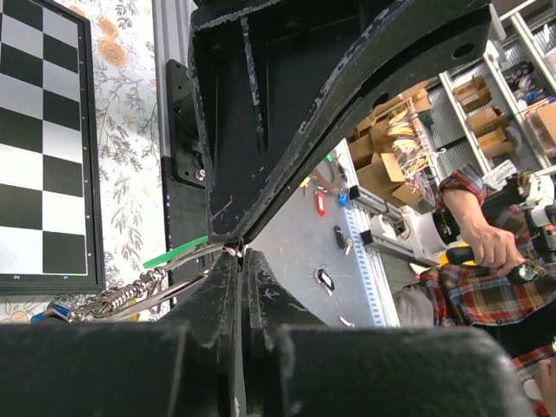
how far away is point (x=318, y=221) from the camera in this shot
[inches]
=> 27.5 inches, roughly.
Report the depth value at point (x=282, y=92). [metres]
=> It's roughly 0.133 metres from the lens.
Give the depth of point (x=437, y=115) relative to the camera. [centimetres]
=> Roughly 403.5 centimetres from the viewpoint.
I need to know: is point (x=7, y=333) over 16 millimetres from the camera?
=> Yes.
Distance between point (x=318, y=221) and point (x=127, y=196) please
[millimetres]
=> Roughly 392 millimetres.
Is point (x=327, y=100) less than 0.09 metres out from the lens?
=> No.
